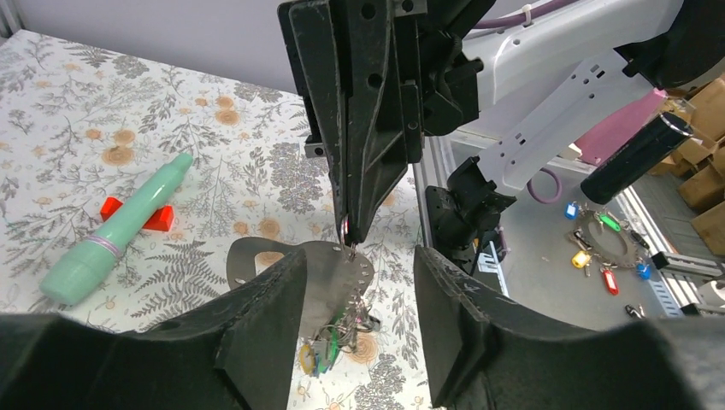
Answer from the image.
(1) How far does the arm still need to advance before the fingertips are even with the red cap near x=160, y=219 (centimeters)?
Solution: 20.4
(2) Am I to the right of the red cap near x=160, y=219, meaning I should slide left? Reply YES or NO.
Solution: YES
